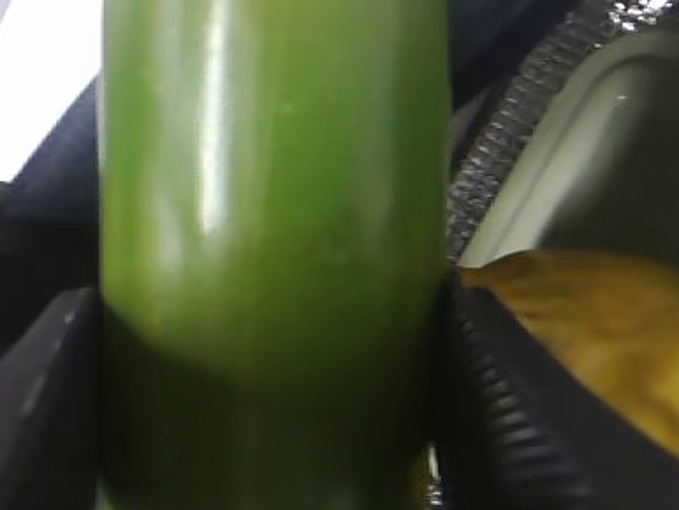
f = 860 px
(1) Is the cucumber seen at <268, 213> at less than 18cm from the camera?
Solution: yep
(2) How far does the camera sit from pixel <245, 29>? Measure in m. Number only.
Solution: 0.094
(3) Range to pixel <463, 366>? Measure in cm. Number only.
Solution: 10.5
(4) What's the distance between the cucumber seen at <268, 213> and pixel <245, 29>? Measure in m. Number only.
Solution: 0.021
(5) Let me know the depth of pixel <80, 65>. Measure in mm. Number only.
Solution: 530
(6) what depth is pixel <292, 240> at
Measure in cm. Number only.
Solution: 9.8
